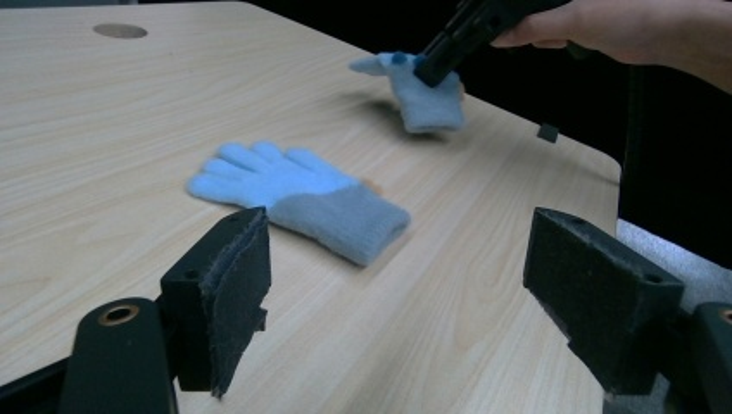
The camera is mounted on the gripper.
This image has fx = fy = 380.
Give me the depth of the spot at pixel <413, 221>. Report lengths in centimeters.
~25.4 cm.
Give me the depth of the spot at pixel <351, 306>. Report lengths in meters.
~0.190 m.
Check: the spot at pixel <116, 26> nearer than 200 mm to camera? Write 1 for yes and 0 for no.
0
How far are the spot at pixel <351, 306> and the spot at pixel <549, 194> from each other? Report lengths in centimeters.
~22.4 cm.
